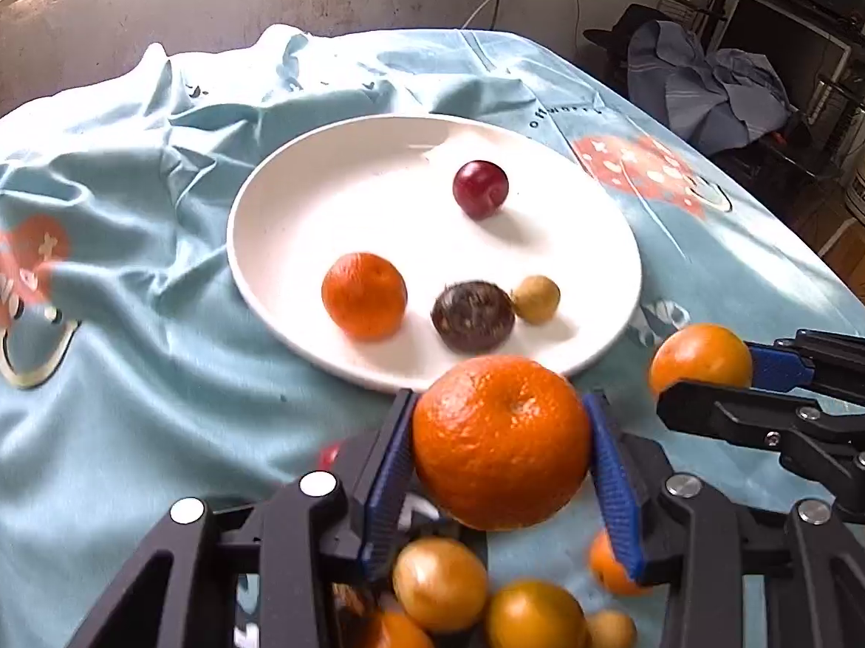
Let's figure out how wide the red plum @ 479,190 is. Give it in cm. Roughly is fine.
4 centimeters.

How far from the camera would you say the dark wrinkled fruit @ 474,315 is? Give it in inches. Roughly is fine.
9 inches.

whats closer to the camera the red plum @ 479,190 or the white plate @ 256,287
The white plate.

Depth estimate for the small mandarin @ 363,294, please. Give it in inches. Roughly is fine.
8 inches.

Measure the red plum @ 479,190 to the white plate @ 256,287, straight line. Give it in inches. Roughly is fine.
6 inches.

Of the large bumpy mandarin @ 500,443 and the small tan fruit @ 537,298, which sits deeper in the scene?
The small tan fruit.

